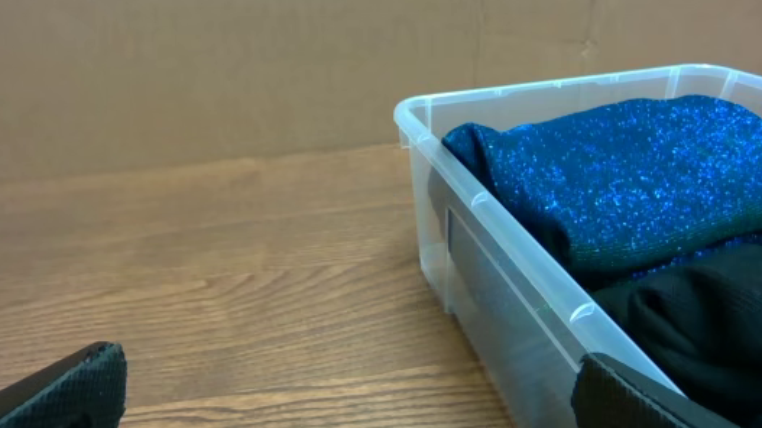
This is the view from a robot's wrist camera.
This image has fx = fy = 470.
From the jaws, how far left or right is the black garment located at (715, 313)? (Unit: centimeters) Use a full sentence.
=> In the left-right direction, the black garment located at (715, 313) is displaced from the claw by 11.8 cm to the right.
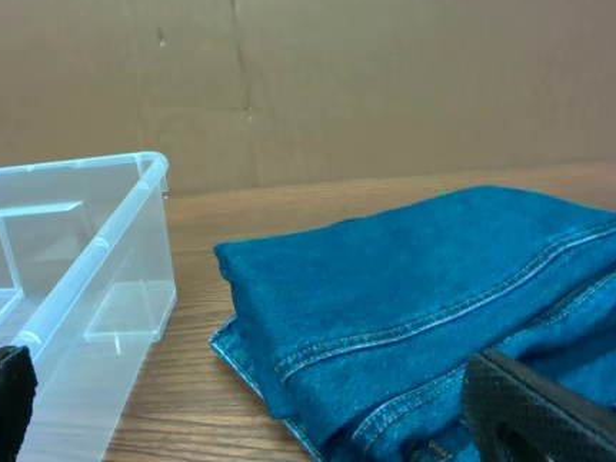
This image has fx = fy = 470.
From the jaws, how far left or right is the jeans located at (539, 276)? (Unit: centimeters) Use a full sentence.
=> In the left-right direction, the jeans are displaced from the claw by 18.6 cm to the right.
